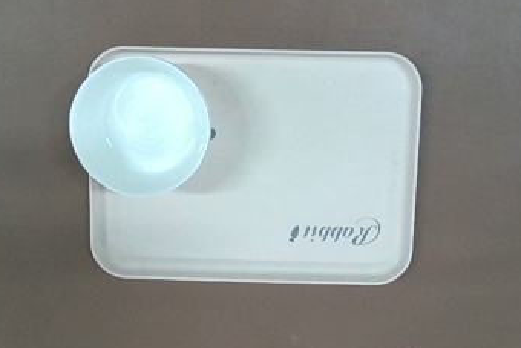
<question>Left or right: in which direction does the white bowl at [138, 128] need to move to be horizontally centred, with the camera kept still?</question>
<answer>right</answer>
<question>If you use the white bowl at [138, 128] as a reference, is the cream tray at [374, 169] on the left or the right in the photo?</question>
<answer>right</answer>
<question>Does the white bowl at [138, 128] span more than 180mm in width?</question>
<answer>no</answer>
